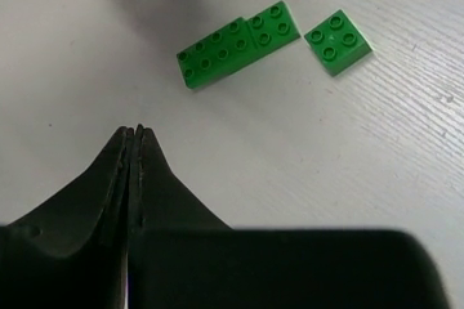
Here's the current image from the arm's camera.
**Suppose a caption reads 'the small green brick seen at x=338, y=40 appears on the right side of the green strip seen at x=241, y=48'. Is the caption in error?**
no

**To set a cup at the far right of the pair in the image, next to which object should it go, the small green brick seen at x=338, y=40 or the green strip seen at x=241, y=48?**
the small green brick

